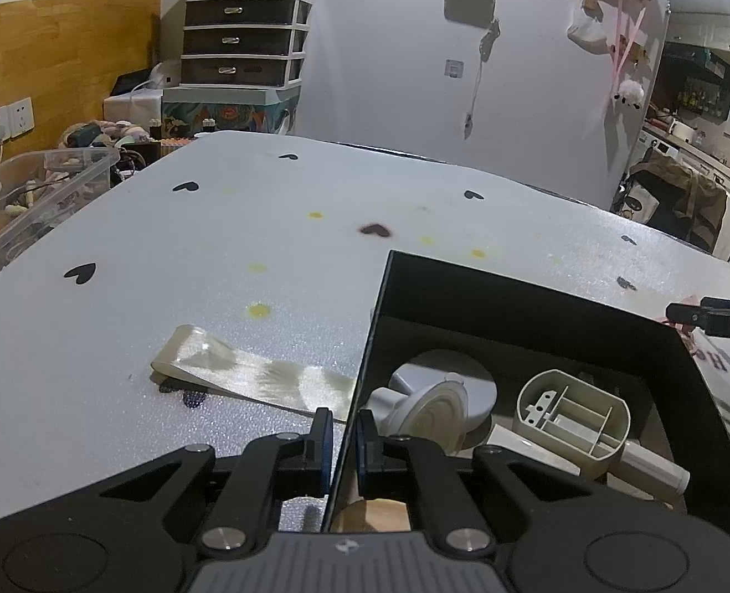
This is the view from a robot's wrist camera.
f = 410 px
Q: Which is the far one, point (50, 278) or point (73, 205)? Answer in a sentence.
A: From the camera's viewpoint, the farther of point (50, 278) and point (73, 205) is point (73, 205).
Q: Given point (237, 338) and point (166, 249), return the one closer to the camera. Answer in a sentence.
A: In the depth comparison of point (237, 338) and point (166, 249), the closer one is point (237, 338).
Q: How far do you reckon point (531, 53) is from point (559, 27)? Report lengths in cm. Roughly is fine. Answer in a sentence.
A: The estimated distance from point (559, 27) to point (531, 53) is 14 centimeters.
